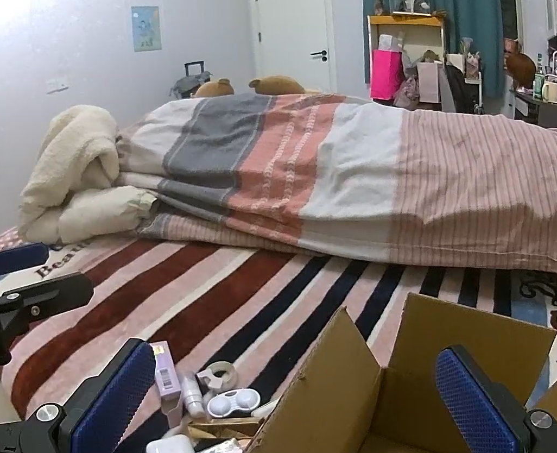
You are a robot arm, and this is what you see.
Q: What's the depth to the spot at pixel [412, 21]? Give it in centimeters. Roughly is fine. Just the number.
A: 217
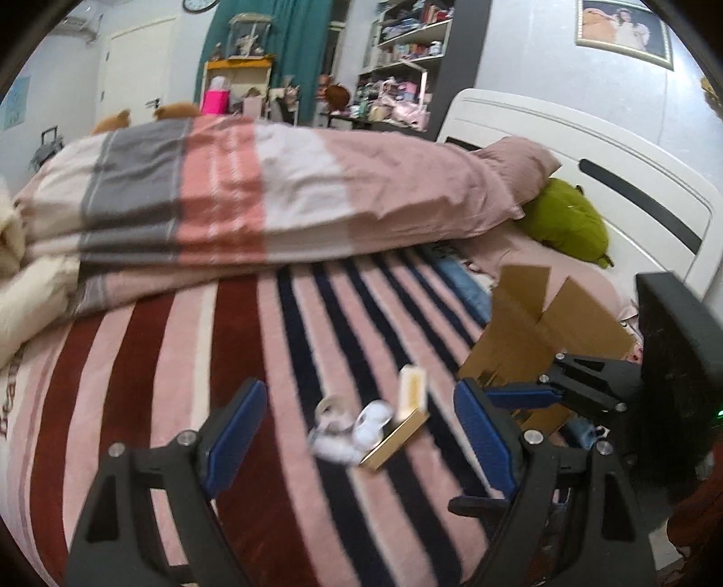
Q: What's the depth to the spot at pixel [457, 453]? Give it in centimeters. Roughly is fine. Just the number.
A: 28
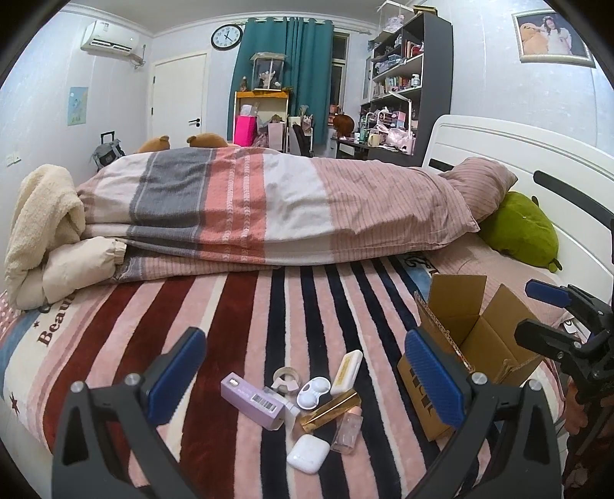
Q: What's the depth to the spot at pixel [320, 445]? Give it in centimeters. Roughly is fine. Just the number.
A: 23
